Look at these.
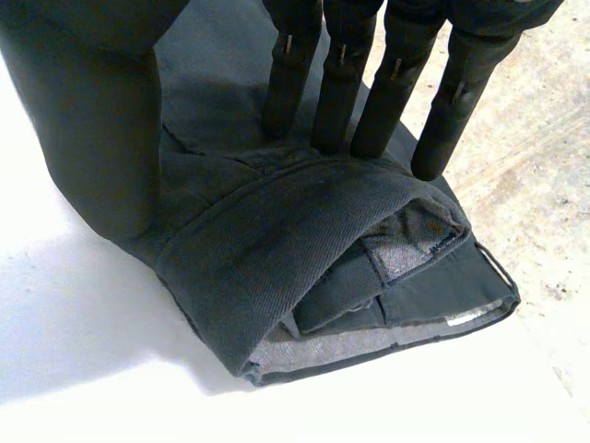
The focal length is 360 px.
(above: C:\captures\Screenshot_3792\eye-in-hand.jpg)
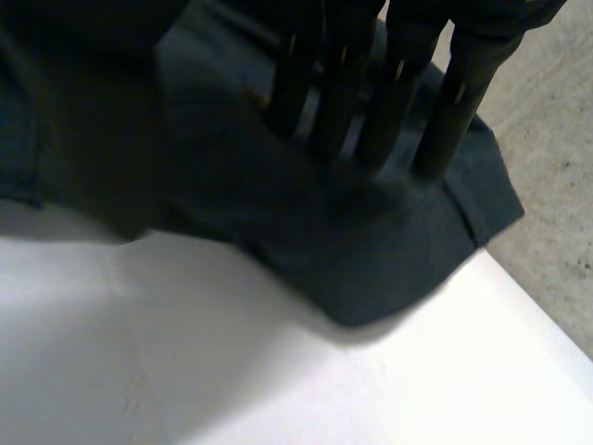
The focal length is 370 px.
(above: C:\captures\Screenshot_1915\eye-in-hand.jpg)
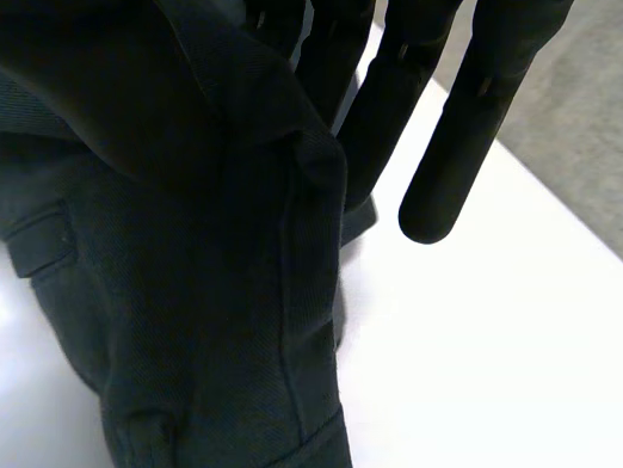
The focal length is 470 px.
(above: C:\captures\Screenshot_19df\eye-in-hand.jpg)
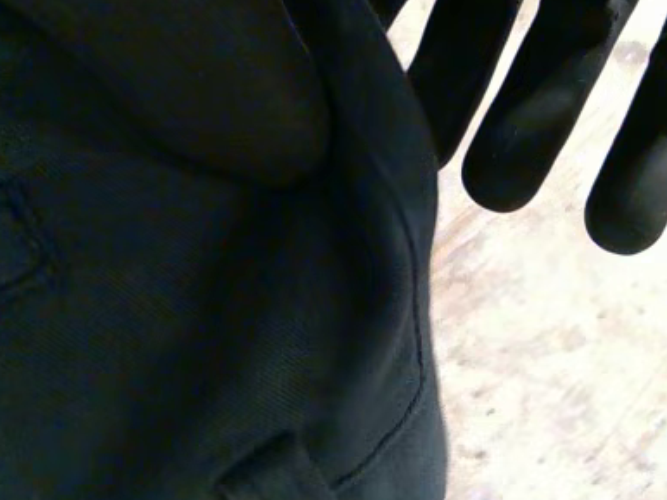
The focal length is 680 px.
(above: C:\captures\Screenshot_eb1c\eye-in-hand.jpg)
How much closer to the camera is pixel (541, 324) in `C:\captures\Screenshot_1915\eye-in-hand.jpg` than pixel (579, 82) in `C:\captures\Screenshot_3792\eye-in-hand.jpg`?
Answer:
115 mm
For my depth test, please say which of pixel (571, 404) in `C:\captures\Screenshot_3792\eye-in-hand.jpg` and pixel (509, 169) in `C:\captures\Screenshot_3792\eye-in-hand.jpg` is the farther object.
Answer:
Pixel (509, 169) in `C:\captures\Screenshot_3792\eye-in-hand.jpg`
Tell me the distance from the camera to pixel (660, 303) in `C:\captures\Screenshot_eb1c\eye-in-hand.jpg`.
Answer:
About 708 mm
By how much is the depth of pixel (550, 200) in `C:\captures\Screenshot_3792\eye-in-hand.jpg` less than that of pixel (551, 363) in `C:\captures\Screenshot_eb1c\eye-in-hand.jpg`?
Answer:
133 mm
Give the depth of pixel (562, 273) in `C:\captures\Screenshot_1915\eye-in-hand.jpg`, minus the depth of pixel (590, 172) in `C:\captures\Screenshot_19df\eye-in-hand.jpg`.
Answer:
-108 mm
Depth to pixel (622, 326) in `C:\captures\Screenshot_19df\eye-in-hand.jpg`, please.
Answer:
About 461 mm
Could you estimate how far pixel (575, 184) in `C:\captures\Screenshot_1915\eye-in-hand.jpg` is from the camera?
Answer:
About 476 mm
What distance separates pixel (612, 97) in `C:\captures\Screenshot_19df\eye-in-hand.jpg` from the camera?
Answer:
About 563 mm
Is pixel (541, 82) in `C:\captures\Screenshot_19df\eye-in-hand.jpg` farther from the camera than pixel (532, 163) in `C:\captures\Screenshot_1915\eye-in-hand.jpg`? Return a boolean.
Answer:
True
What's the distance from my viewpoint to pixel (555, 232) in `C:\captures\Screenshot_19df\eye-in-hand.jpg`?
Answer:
About 526 mm
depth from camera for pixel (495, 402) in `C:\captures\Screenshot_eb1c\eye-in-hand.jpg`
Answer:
About 693 mm
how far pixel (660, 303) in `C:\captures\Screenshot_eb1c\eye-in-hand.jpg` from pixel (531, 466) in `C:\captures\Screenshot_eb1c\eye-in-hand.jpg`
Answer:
About 227 mm
